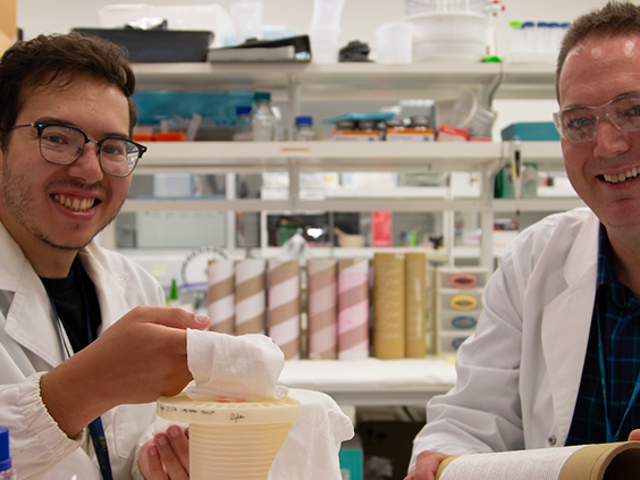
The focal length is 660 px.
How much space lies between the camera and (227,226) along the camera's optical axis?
5.31m

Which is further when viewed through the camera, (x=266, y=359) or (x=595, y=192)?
(x=595, y=192)

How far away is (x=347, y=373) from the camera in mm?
2225

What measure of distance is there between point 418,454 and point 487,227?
5.81 ft

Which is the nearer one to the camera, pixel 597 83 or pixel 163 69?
pixel 597 83

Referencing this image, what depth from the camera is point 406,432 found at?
8.59 ft

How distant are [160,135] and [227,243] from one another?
9.25 ft

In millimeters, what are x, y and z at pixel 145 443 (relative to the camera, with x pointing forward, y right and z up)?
(1130, -295, -344)

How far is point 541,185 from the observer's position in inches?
192

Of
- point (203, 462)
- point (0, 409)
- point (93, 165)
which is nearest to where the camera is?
point (203, 462)

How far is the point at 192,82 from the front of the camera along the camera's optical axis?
2793 millimetres

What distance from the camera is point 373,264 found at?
2.50m

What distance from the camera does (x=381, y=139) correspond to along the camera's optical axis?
2589mm

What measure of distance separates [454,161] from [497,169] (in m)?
0.20

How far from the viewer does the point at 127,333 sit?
79 centimetres

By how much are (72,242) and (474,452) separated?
86 centimetres

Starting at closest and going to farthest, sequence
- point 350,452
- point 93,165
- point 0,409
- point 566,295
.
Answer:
point 0,409 < point 93,165 < point 566,295 < point 350,452

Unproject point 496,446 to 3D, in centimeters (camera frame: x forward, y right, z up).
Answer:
(136, 37, -43)

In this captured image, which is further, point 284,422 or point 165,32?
point 165,32

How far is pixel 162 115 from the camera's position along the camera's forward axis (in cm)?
269

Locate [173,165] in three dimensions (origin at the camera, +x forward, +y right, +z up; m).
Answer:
(2.94, -0.65, 0.33)

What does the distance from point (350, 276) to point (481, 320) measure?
95cm

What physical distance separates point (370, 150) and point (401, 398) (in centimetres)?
91
